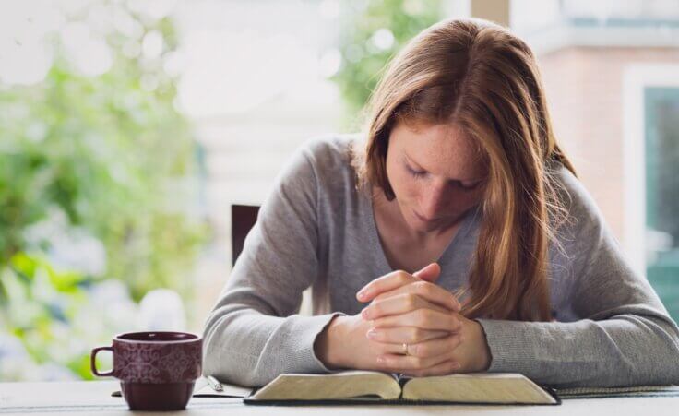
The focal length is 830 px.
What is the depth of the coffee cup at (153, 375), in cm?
98.2
